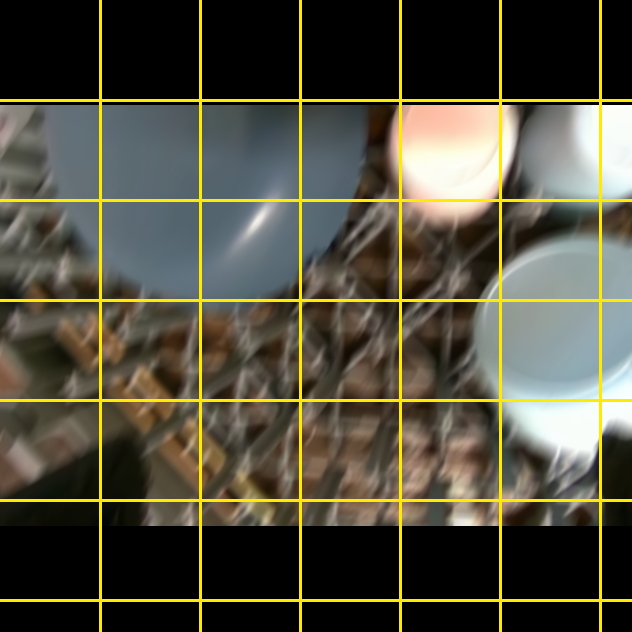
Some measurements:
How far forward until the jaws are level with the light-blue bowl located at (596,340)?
0.107m

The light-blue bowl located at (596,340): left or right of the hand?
right

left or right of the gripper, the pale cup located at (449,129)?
right

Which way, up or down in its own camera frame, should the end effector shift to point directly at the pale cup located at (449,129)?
up

